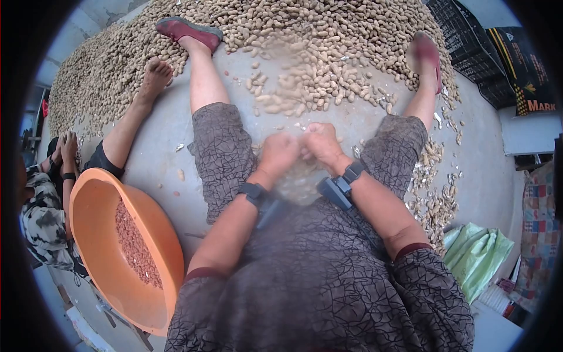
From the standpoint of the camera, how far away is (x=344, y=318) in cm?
15.6

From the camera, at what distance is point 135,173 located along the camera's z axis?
44.7 cm

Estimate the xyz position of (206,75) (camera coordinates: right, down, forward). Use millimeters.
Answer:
(-227, -269, 376)

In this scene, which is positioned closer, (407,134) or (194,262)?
(194,262)

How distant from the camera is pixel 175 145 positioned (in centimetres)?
44.3

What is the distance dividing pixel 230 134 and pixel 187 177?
0.21 meters

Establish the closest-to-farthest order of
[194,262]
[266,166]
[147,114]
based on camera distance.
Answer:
[194,262], [266,166], [147,114]

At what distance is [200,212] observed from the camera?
1.497ft

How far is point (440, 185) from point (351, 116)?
1.384ft

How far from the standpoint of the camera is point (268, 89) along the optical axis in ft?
1.48

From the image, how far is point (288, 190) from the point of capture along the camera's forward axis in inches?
17.87

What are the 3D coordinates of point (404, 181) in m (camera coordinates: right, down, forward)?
(0.247, 0.005, 0.346)

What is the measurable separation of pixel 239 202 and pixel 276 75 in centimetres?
36.7

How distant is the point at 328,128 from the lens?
1.135 feet

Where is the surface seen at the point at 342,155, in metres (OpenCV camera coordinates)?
(0.092, -0.044, 0.327)

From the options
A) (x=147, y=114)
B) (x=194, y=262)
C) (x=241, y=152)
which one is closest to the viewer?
(x=194, y=262)

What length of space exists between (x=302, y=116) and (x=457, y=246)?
2.210 feet

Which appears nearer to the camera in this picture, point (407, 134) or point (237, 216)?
point (237, 216)

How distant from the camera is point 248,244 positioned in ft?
1.07

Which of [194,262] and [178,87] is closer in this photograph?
[194,262]

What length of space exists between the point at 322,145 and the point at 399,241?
0.22m

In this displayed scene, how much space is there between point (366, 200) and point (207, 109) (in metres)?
0.38

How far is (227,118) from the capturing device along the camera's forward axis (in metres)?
0.36
